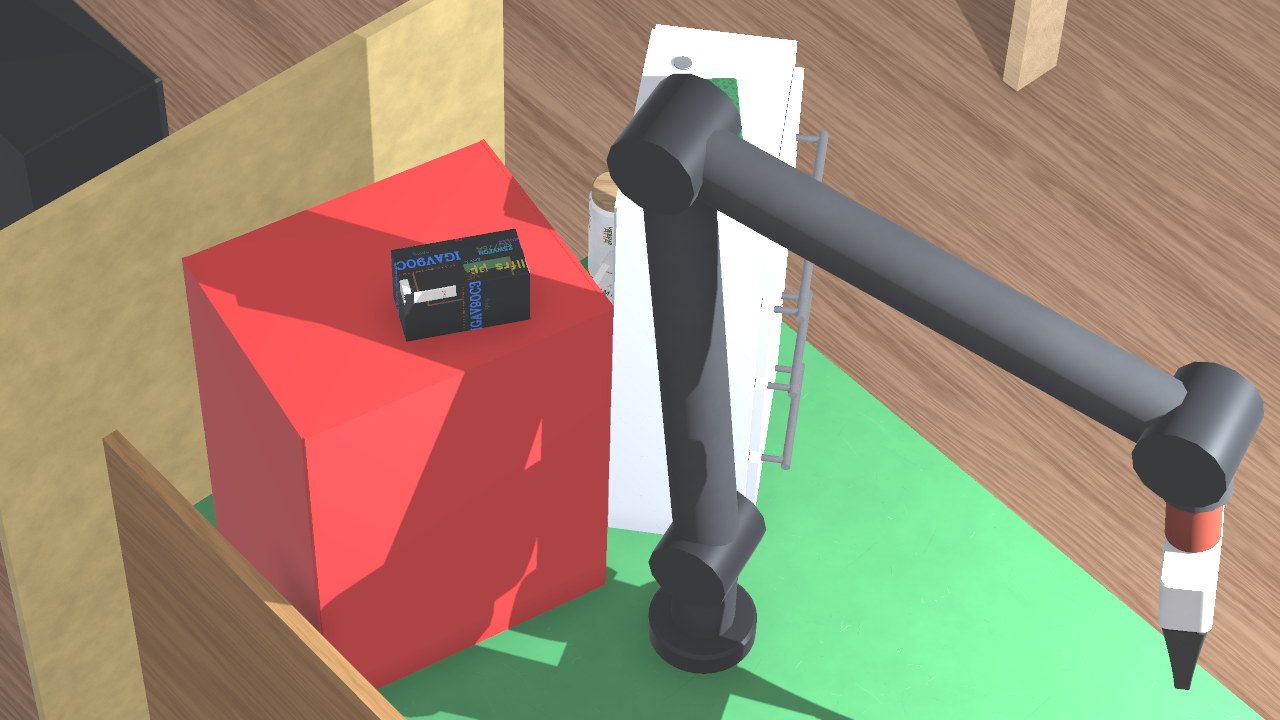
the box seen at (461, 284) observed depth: 10.1 ft
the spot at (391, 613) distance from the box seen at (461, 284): 1.5 ft
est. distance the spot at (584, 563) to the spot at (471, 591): 0.5 ft
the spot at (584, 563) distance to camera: 11.4 ft
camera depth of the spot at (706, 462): 10.6 ft
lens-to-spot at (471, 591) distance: 11.1 ft
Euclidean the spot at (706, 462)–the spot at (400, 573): 1.2 ft
